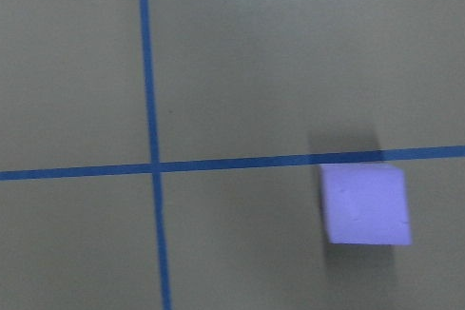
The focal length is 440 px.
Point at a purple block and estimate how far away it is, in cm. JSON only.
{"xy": [364, 194], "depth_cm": 34.0}
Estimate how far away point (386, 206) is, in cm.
33.6
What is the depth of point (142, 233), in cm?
45.2
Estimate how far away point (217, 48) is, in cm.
45.0
